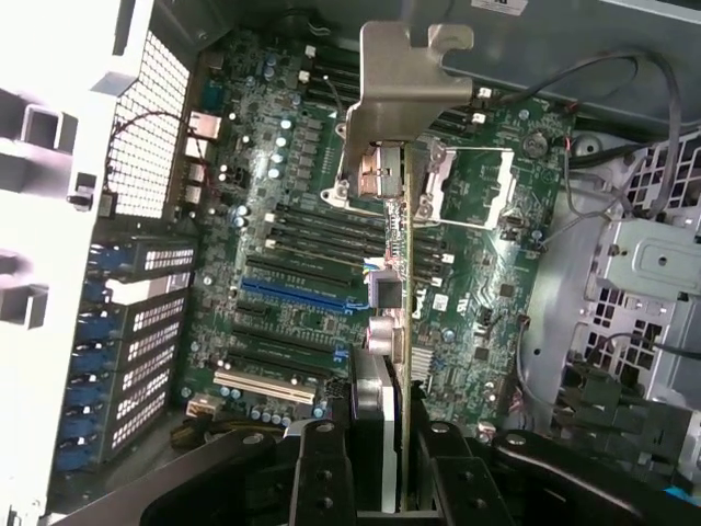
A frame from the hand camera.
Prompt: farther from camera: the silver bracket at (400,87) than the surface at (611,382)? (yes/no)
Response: no

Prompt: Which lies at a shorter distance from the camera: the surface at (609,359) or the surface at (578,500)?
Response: the surface at (578,500)

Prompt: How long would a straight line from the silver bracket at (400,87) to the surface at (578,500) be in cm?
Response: approx. 9.4 cm

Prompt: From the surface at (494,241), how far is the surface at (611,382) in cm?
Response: approx. 13.6 cm

